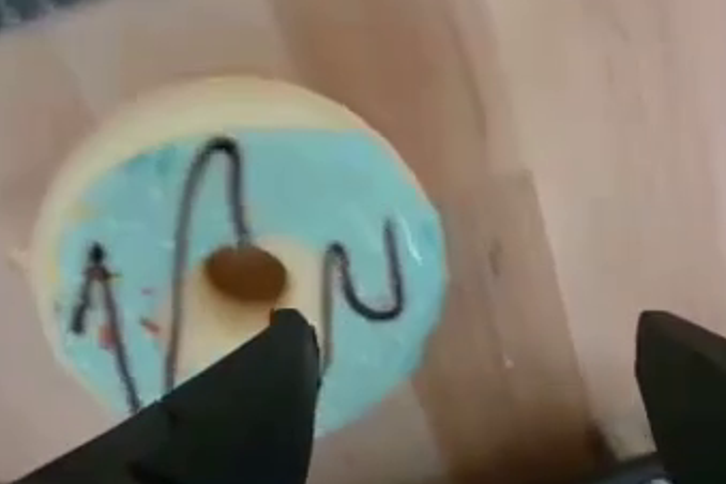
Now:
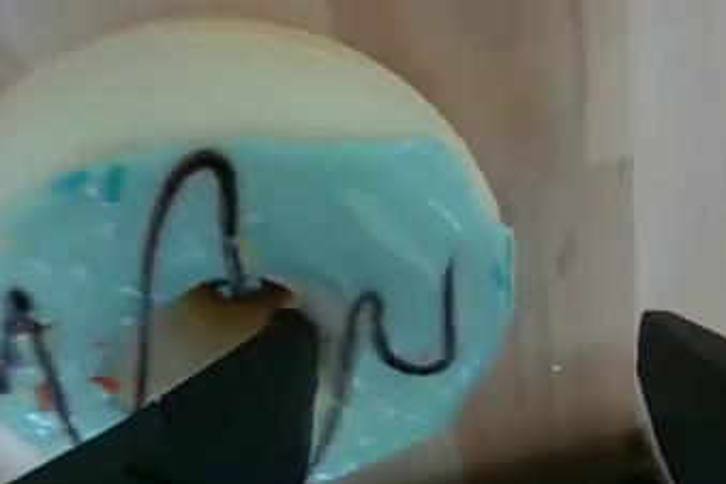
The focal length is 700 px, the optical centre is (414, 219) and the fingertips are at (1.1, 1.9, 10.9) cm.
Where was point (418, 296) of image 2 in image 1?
[370, 247]
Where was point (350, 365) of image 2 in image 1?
[329, 310]
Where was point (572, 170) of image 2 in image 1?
[487, 185]
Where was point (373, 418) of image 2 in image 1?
[351, 363]
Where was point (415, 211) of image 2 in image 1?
[361, 181]
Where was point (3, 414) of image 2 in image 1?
[74, 353]
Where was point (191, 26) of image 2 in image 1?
[207, 81]
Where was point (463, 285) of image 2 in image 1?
[402, 240]
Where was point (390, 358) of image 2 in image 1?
[357, 304]
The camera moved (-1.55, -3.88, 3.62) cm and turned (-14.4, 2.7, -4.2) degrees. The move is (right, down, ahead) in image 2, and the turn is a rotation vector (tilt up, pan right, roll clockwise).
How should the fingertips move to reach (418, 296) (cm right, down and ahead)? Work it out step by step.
In image 1: (370, 247)
Lens distortion: small
Without the rotation = (370, 247) rotated by (14.4, -2.7, 4.2) degrees = (340, 64)
Parallax in y = 64 - 296 = -232 px
Pixels from centre = 64 - 219 = -155 px
Depth = (focal length · move down - pixels from centre · move ahead) / parallax = (700 · (-3.88) - (-155) · 3.62) / (-232) = (-2716 - (-561.1)) / (-232) = -2154.9 / (-232) = 9.3 cm
Right of the camera = (x - centre x) · depth / focal length = (418 - 414) · 9.3 / 700 = 0.1 cm
Down from the camera = (y - centre y) · depth / focal length = (296 - 219) · 9.3 / 700 = 1.0 cm
Offset = (right, down, depth) - fingertips = (0.1, 1.0, 9.3) - (1.1, 1.9, 10.9) = (-1.0, -0.9, -1.6) cm
Would the fingertips close on that exact spot? maybe
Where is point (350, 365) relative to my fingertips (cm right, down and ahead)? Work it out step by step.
In image 1: (329, 310)
Lens distortion: small
Without the rotation = (329, 310) rotated by (14.4, -2.7, 4.2) degrees = (295, 126)
Parallax in y = 126 - 365 = -239 px
Pixels from centre = 126 - 219 = -93 px
Depth = (focal length · move down - pixels from centre · move ahead) / parallax = (700 · (-3.88) - (-93) · 3.62) / (-239) = (-2716 - (-336.66)) / (-239) = -2379.34 / (-239) = 10.0 cm
Right of the camera = (x - centre x) · depth / focal length = (350 - 414) · 10.0 / 700 = -0.9 cm
Down from the camera = (y - centre y) · depth / focal length = (365 - 219) · 10.0 / 700 = 2.1 cm
Offset = (right, down, depth) - fingertips = (-0.9, 2.1, 10.0) - (1.1, 1.9, 10.9) = (-2.0, 0.2, -0.9) cm
Would the fingertips close on that exact spot? yes
